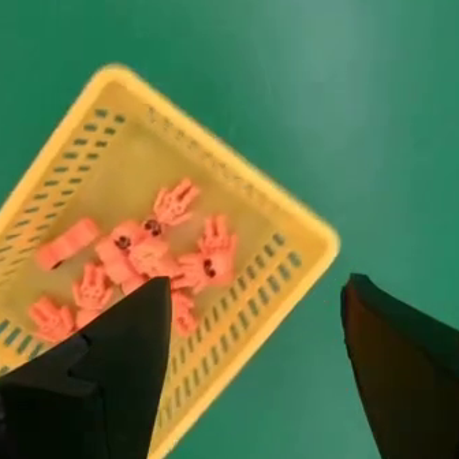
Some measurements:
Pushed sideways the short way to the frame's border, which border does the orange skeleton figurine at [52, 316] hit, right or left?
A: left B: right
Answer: A
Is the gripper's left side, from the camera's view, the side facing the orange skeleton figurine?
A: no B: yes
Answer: B
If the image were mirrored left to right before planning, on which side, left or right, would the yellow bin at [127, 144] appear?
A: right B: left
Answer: A
